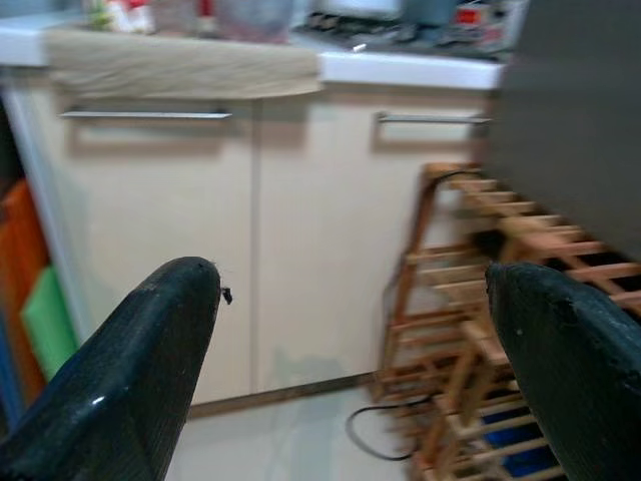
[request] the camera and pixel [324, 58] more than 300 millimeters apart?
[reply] Yes
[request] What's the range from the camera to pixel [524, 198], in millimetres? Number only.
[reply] 637
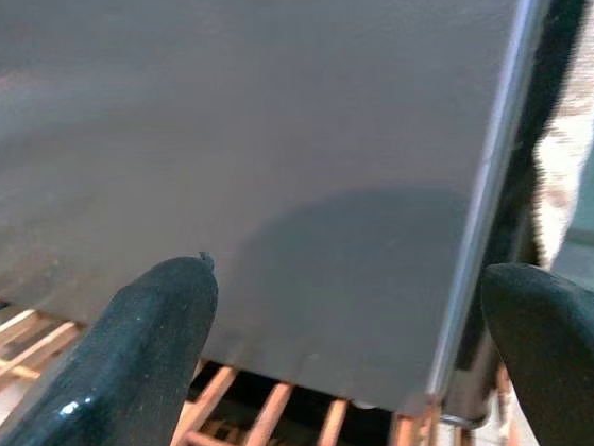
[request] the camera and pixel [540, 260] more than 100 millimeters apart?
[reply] Yes
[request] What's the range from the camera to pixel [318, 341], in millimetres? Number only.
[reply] 309
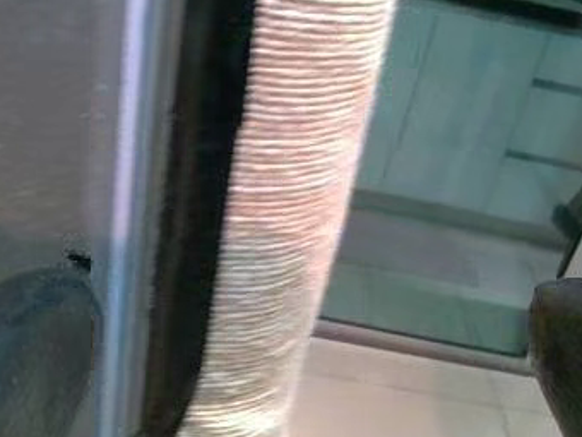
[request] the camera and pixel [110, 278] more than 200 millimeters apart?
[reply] No
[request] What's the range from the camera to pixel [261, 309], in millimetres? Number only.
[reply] 132
